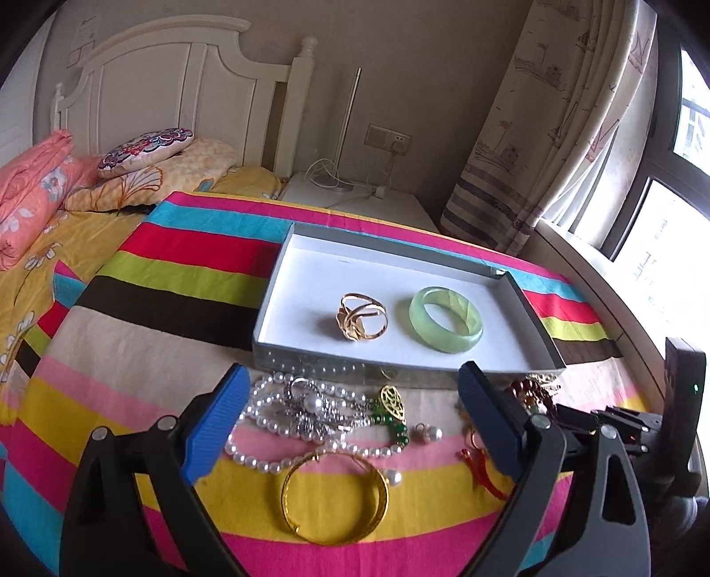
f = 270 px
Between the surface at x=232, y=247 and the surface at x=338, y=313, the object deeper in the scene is the surface at x=232, y=247.
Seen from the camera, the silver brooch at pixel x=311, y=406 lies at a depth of 15 centimeters.
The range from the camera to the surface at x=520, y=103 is 59 centimeters.
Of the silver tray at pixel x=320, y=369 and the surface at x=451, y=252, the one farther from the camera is the surface at x=451, y=252.
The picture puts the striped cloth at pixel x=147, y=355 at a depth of 16 centimeters.
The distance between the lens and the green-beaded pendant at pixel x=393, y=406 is 18 centimeters.
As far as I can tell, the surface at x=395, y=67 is 76 centimeters from the camera.
